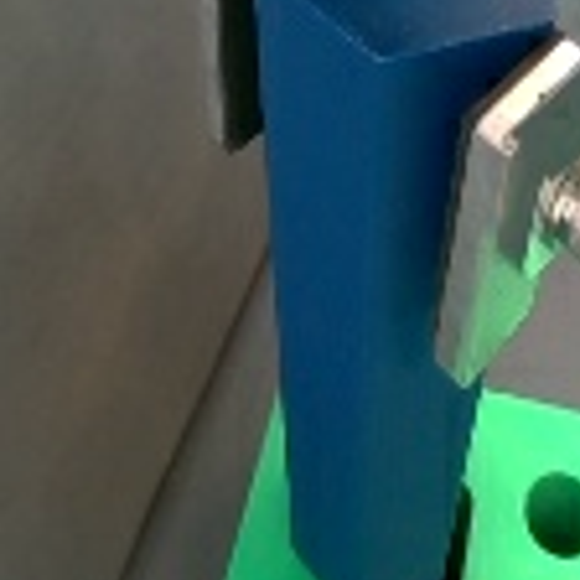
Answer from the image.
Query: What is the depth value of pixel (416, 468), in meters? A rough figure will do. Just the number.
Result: 0.19
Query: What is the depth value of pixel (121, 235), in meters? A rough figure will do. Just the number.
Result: 0.32
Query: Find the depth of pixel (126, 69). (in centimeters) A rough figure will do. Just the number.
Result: 33
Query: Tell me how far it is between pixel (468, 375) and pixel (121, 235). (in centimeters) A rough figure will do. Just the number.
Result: 20
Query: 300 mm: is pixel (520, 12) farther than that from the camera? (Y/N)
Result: N
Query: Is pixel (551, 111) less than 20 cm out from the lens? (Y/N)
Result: Y
